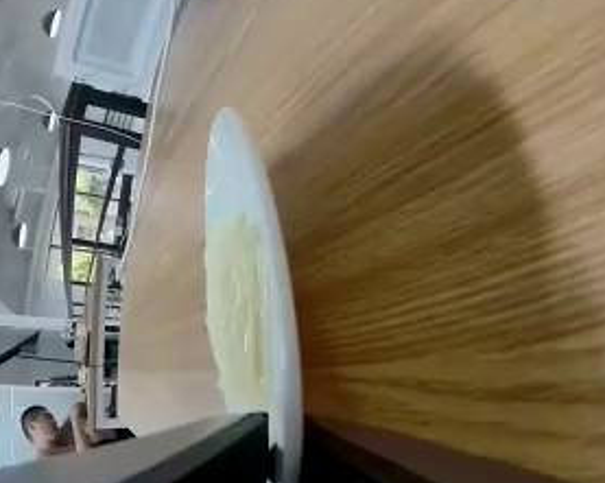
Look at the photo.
Estimate the extra distance from the camera to the point at (271, 22) compared with the point at (313, 90).
56 mm.
What's the distance between the point at (573, 261) and the point at (271, 22)?
235 mm.
What distance is the point at (335, 134) from the camera at?
140 mm.
how far away is the point at (343, 291) from the camera in this shot
123 mm.
Estimate depth: the point at (501, 436).
70 mm.
Looking at this photo, would you say the point at (466, 38) is nearer to the camera than the point at (573, 261)? True or false?
False.
What's the straight distance from the point at (335, 134) over to the point at (313, 90)?
36 mm.
